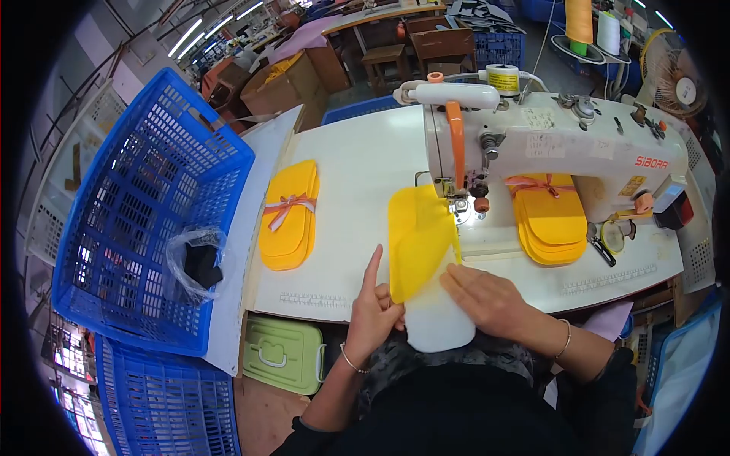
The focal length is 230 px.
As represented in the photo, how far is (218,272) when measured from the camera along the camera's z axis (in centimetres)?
52.0

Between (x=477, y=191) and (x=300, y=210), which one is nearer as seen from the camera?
(x=477, y=191)

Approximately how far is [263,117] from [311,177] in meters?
0.481

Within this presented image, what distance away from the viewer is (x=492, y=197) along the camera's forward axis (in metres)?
0.379

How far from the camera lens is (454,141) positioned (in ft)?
0.604

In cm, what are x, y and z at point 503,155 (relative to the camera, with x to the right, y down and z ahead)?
(13.9, -7.9, 21.4)

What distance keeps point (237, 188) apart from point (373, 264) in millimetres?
565

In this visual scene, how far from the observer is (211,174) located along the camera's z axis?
2.435 feet

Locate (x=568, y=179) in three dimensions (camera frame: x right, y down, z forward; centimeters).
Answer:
(34.9, -8.9, 30.4)

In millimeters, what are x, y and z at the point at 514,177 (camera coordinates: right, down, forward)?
(233, -86, 333)

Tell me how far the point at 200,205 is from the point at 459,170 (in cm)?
90.4

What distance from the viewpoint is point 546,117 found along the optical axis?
0.173 meters

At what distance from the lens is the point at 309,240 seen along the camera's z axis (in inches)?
18.31

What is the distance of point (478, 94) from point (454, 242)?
0.810 feet

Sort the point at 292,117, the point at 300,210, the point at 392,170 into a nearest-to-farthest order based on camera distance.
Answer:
the point at 300,210, the point at 392,170, the point at 292,117

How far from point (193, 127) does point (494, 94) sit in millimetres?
815

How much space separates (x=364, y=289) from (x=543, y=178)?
347mm

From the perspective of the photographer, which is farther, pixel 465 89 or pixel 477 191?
pixel 477 191

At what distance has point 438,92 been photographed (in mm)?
190

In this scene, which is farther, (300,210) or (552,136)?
(300,210)

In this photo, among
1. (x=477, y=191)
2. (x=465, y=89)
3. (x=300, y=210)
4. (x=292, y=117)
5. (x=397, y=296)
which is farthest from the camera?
(x=292, y=117)

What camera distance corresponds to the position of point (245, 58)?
2.009 metres

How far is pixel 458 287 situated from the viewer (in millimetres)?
287
